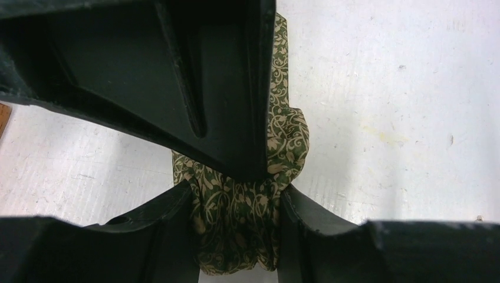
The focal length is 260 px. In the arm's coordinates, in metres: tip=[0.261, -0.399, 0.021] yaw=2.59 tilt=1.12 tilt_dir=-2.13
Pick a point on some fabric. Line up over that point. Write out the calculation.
Fabric: at (234, 216)
Spot straight below the gripper: (240, 175)
Gap right in the image: about -0.001 m
Gap up in the image: about -0.024 m
Image right, in the arm's axes = (cos(yaw), sin(yaw)) = (cos(2.59), sin(2.59)) = (-0.852, 0.524)
Image up, in the arm's axes = (-sin(yaw), cos(yaw)) = (-0.524, -0.852)
Move = gap right * image right + gap up * image up = -0.001 * (-0.852, 0.524) + (-0.024) * (-0.524, -0.852) = (0.013, 0.020) m
Target = tip + move = (0.261, -0.399) + (0.013, 0.020) = (0.274, -0.379) m
Length of the move = sqrt(0.013^2 + 0.020^2) = 0.024 m
Lined up before moving (within 0.02 m)? 0.024 >= 0.02, so no
